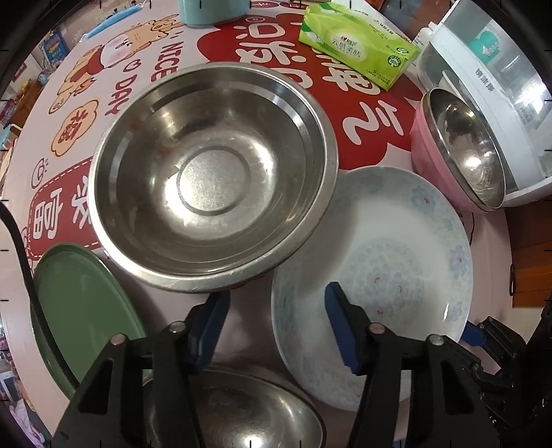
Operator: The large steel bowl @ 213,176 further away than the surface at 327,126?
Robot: Yes.
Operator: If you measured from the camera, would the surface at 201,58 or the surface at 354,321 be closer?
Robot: The surface at 354,321.
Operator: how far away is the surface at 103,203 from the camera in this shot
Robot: Approximately 0.094 meters.
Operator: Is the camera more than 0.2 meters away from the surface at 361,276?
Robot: No.
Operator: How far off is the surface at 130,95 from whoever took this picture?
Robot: Approximately 0.155 meters.
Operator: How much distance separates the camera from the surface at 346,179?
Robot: Approximately 0.130 meters.
